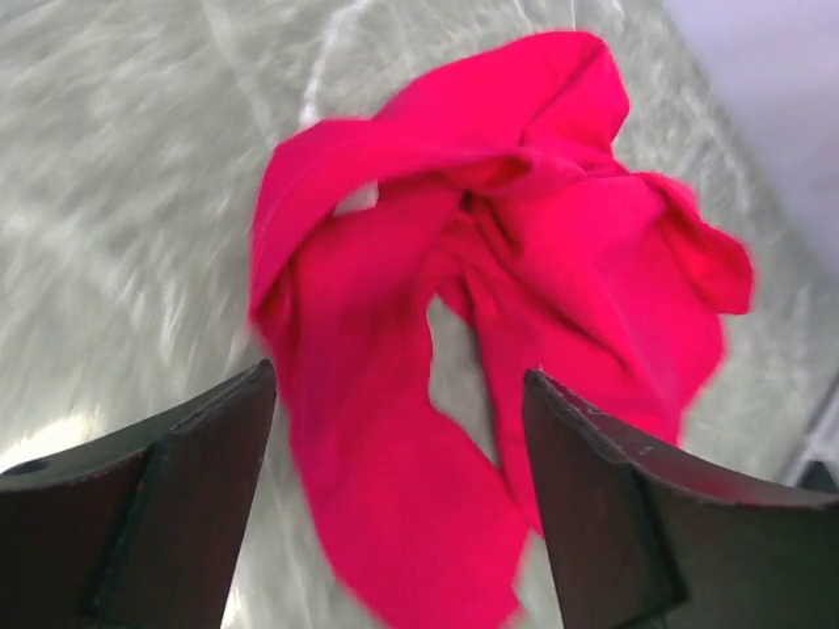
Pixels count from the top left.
Operator: Are the gripper fingertips closer than 7 centimeters to the red cloth at 586,274?
Robot: No
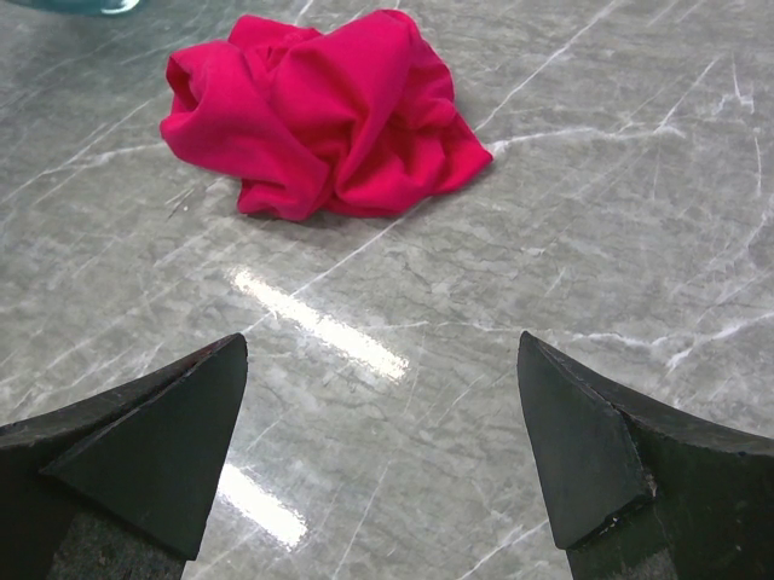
Operator: Are the gripper fingertips closer than 30 centimeters to the red cloth at 340,121?
Robot: Yes
